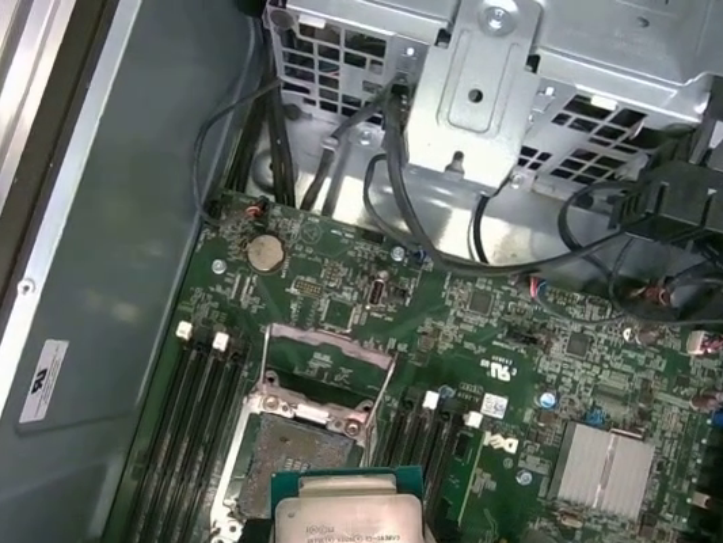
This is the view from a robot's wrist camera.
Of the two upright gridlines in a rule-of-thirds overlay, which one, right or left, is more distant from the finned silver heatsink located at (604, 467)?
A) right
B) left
B) left
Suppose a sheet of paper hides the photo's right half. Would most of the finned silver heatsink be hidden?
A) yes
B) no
A) yes
